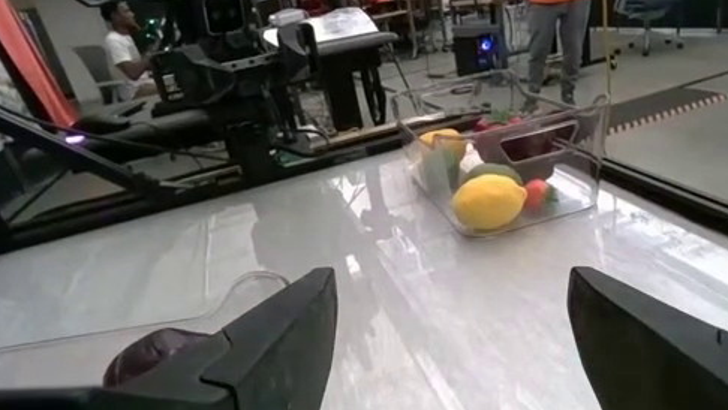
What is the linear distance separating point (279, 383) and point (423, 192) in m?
0.524

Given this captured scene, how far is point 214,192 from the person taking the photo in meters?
0.717

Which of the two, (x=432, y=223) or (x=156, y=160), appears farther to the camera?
(x=156, y=160)

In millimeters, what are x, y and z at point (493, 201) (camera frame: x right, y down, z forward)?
(118, -3, 436)

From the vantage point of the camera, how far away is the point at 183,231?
660mm

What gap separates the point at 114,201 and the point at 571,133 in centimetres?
60.6

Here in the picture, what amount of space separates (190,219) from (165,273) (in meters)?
0.163

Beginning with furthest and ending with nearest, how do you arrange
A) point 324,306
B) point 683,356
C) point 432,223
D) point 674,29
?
point 674,29, point 432,223, point 324,306, point 683,356

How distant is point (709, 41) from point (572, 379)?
5.246 m

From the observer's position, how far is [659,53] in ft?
14.049

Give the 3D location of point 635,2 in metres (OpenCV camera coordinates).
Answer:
(2.530, -1.893, 4.313)

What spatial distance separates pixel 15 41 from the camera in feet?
10.972

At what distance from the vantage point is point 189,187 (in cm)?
70.0

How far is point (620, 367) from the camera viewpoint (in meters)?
0.081

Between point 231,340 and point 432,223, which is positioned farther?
point 432,223

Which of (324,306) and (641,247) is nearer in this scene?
(324,306)

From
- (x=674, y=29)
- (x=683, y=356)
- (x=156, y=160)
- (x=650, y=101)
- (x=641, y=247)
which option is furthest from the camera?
(x=674, y=29)

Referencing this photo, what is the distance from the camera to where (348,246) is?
515mm

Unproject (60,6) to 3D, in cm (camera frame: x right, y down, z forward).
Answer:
(-222.8, -146.3, 374.2)

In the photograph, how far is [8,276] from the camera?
63.8cm

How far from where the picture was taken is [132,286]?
527 millimetres

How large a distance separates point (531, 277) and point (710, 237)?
13.7 cm

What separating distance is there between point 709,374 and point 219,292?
0.468 meters
